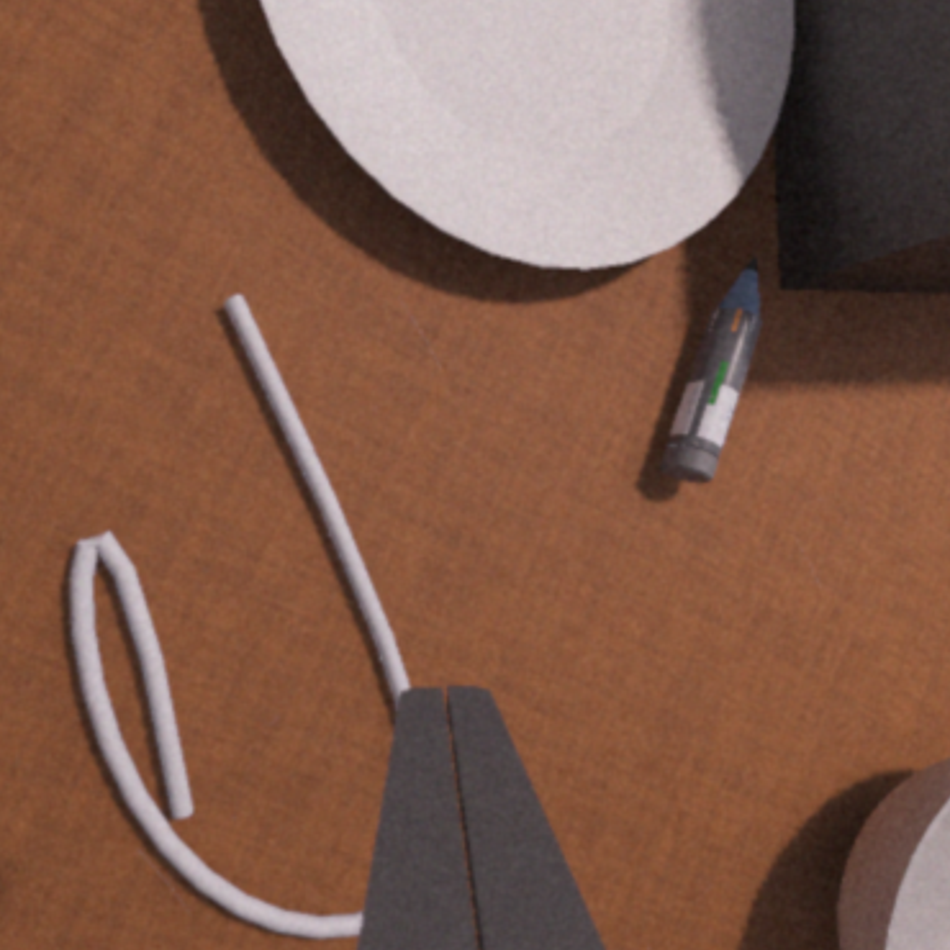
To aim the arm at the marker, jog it 111 millimetres to the right and 5 millimetres up.
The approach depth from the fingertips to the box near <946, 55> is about 171 millimetres.
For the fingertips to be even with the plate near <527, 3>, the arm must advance 205 millimetres.
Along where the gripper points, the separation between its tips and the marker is 161 millimetres.
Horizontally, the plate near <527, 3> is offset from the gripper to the right.
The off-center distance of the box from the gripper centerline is 166 millimetres to the right.
